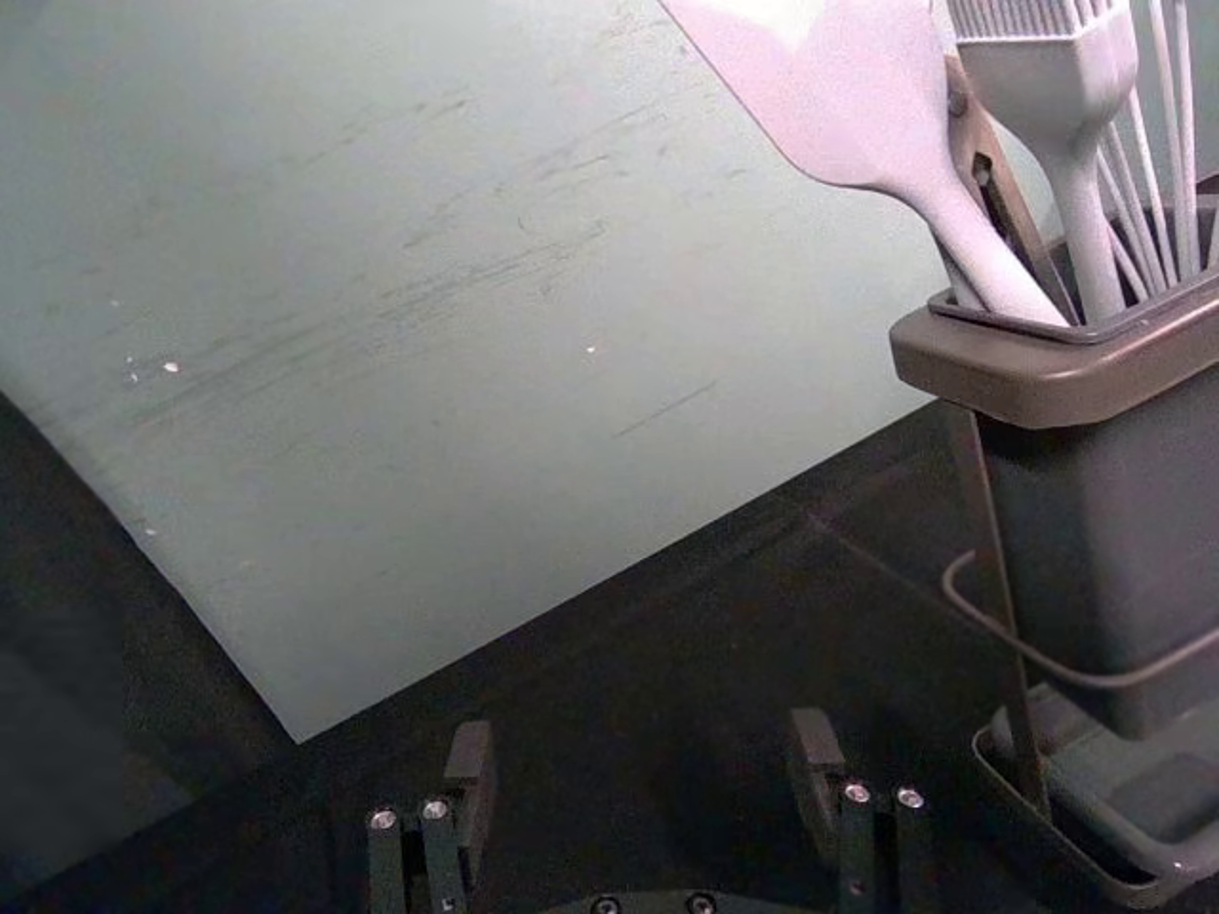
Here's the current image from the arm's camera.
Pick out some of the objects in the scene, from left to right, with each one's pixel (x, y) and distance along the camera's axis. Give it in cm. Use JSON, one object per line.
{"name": "white silicone spatula", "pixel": [854, 92], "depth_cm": 18.6}
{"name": "white silicone brush", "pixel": [1058, 73], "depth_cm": 16.9}
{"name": "dark gray utensil holder", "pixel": [1099, 444], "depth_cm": 20.8}

